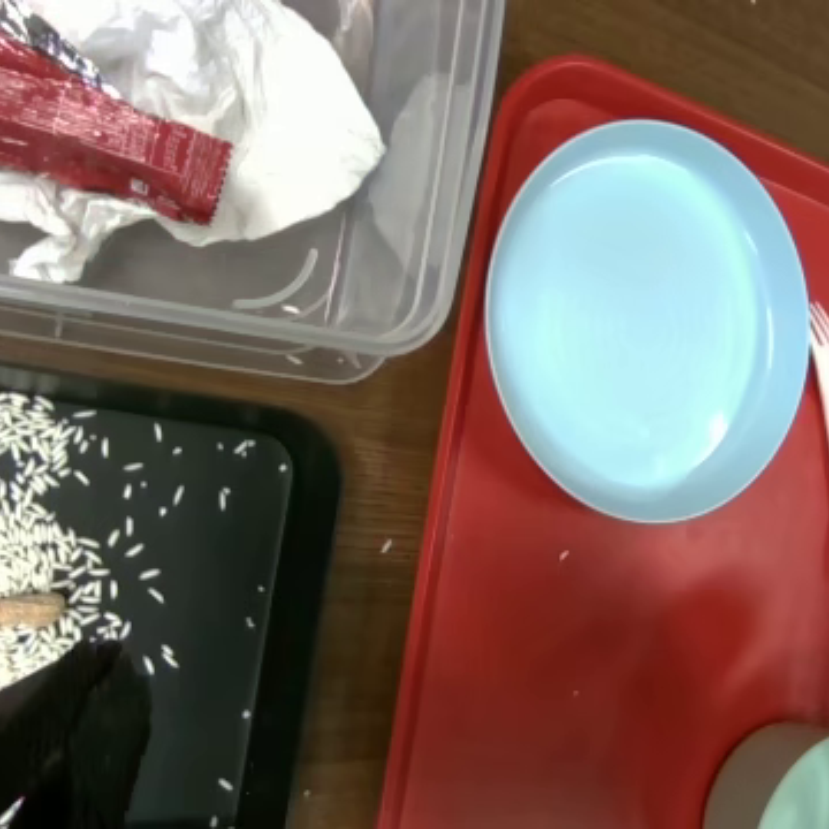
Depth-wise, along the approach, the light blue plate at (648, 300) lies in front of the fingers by 11 inches.
